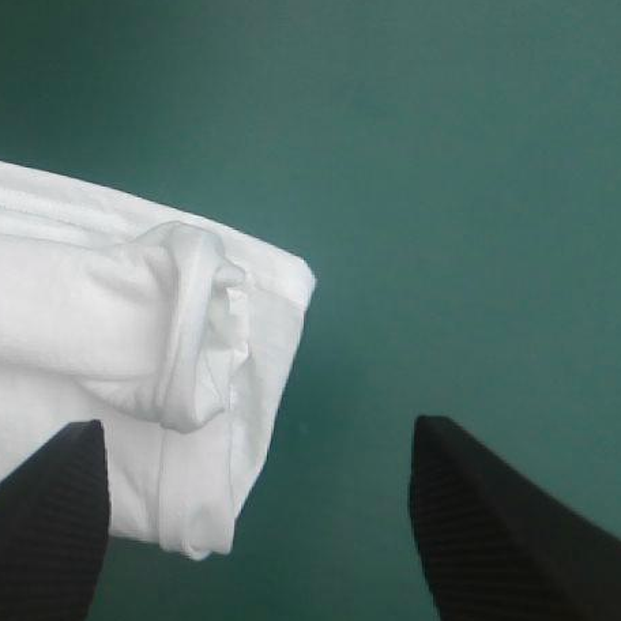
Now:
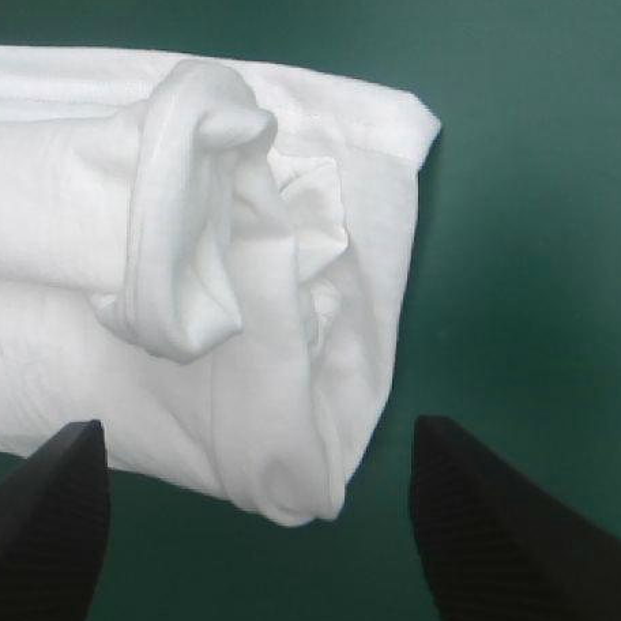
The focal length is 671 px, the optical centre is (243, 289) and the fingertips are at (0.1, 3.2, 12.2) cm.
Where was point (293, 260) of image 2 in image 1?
[229, 366]
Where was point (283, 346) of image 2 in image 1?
[217, 425]
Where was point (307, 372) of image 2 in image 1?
[228, 444]
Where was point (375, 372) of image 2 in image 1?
[255, 448]
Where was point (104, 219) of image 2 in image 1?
[113, 326]
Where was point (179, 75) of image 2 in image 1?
[188, 233]
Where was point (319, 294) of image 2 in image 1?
[231, 390]
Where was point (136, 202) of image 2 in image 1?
[176, 323]
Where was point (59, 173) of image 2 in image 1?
[67, 286]
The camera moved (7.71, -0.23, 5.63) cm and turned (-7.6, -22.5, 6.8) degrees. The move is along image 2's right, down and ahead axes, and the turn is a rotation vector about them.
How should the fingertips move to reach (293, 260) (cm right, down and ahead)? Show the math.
In image 1: (229, 366)
Lens distortion: small
Corrected for the turn = (229, 366) rotated by (7.6, 22.5, -6.8) degrees = (508, 263)
Disparity in x = 508 - 293 = 215 px
Pixels from centre = 508 - 243 = 265 px
Depth = (focal length * move right - pixels from centre * move ahead) / disparity = (671 * 7.71 - 265 * 5.63) / 215 = (5173.41 - 1491.95) / 215 = 3681.46 / 215 = 17.1 cm
Right of the camera = (x - centre x) * depth / focal length = (293 - 243) * 17.1 / 671 = 1.3 cm
Down from the camera = (y - centre y) * depth / focal length = (260 - 289) * 17.1 / 671 = -0.7 cm
Offset = (right, down, depth) - fingertips = (1.3, -0.7, 17.1) - (0.1, 3.2, 12.2) = (1.2, -3.9, 4.9) cm
Between the fingers? no
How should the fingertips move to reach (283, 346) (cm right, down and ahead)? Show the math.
In image 1: (217, 425)
Lens distortion: small
Corrected for the turn = (217, 425) rotated by (7.6, 22.5, -6.8) degrees = (501, 325)
Disparity in x = 501 - 283 = 218 px
Pixels from centre = 501 - 243 = 258 px
Depth = (focal length * move right - pixels from centre * move ahead) / disparity = (671 * 7.71 - 258 * 5.63) / 218 = (5173.41 - 1452.54) / 218 = 3720.87 / 218 = 17.1 cm
Right of the camera = (x - centre x) * depth / focal length = (283 - 243) * 17.1 / 671 = 1.0 cm
Down from the camera = (y - centre y) * depth / focal length = (346 - 289) * 17.1 / 671 = 1.5 cm
Offset = (right, down, depth) - fingertips = (1.0, 1.5, 17.1) - (0.1, 3.2, 12.2) = (0.9, -1.7, 4.9) cm
Between the fingers? no
